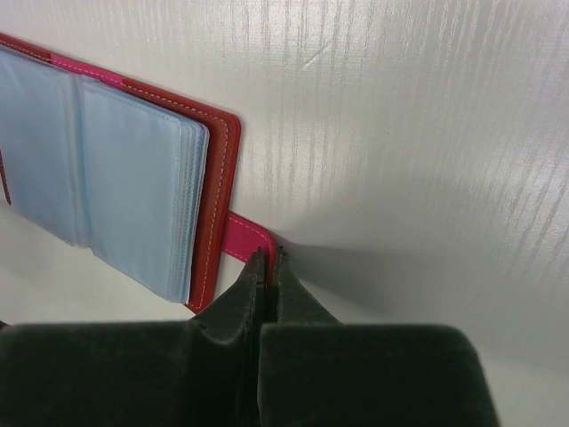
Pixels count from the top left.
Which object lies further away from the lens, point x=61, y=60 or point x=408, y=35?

Point x=61, y=60

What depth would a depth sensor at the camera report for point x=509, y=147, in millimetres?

~101 mm

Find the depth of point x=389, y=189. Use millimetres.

~120 mm

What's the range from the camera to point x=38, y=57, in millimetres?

~164 mm

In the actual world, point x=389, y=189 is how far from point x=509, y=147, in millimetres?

~37 mm

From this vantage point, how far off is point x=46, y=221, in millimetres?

~203 mm

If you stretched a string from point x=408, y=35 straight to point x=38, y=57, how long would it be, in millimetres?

~167 mm

